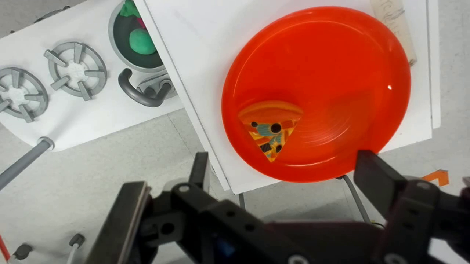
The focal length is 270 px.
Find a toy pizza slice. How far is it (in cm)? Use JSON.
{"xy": [270, 118], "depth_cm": 27.3}
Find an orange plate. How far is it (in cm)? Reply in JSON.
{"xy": [322, 61], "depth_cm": 26.5}
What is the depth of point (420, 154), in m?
1.225
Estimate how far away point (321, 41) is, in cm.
25.7
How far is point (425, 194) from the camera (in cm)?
10.8
